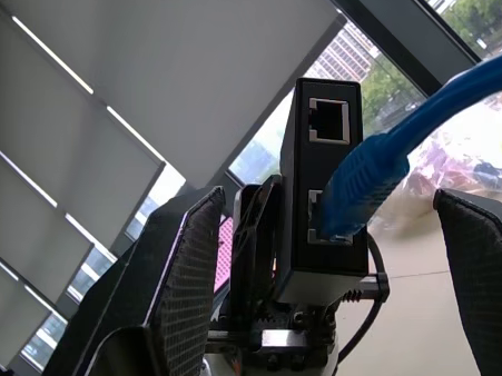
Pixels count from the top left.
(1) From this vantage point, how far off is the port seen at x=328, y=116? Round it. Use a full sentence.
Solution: In this image, the depth of the port seen at x=328, y=116 is roughly 5 inches.
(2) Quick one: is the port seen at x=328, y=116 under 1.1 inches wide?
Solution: Yes.
